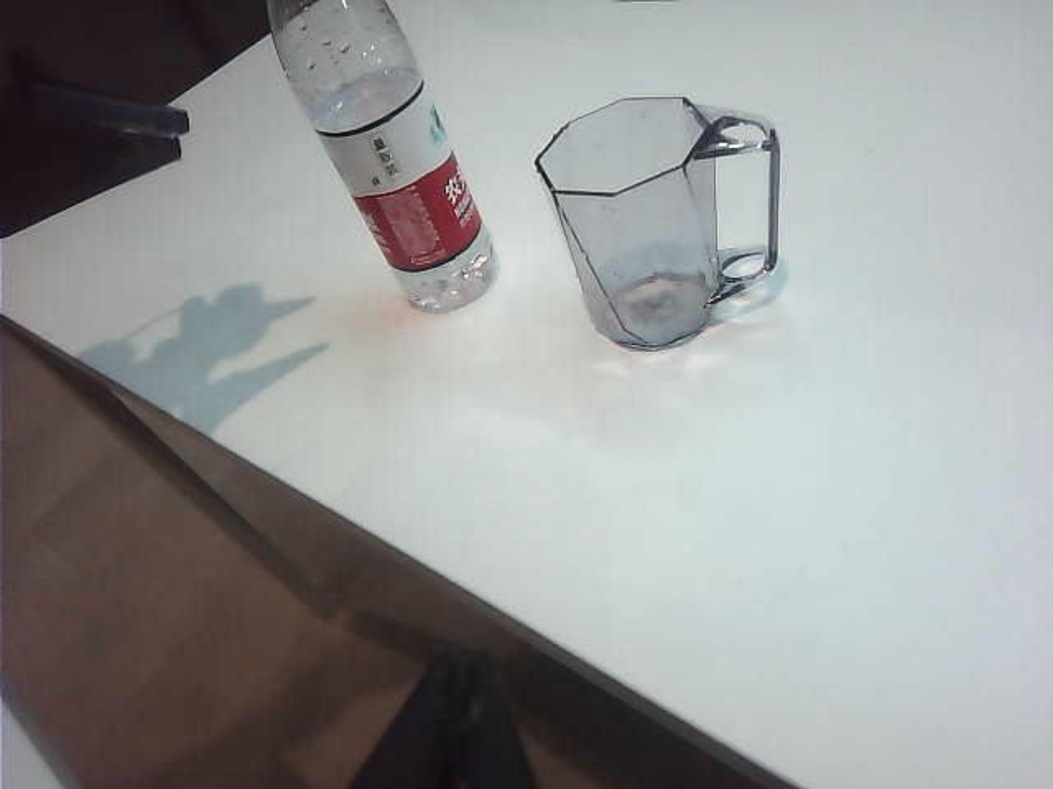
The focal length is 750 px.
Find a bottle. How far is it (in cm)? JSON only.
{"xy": [346, 56], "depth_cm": 35.5}
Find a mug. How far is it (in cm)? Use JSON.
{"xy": [652, 286], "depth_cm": 36.0}
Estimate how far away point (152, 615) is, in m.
1.388
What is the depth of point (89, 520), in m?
1.623
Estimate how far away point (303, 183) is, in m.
0.655
